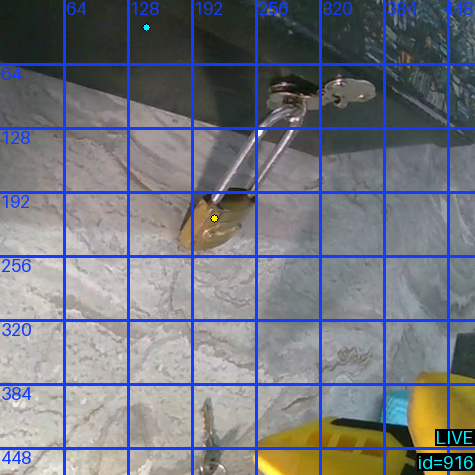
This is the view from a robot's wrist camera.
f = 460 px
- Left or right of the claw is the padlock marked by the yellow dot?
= right
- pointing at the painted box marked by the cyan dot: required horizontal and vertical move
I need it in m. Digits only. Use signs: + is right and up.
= -0.010, 0.067
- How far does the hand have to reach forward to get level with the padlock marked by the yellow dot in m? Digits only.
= 0.103
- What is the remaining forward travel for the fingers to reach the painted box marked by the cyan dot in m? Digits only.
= 0.062
